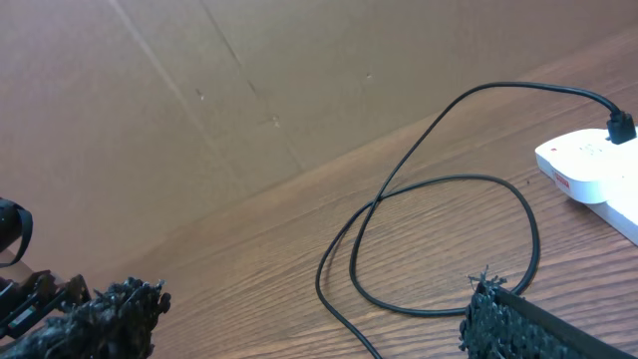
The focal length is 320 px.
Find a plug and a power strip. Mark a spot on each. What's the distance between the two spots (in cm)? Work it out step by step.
Plug: at (621, 128), depth: about 23.6 cm
Power strip: at (590, 166), depth: about 25.0 cm
Gap across the image: about 3.0 cm
Depth gap = 25.0 - 23.6 = 1.4 cm
Distance = sqrt(gap across the image^2 + depth gap^2) = sqrt(3.0^2 + 1.4^2) = 3.3 cm
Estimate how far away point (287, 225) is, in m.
0.52
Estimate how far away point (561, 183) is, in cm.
27.4
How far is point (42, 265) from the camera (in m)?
0.87
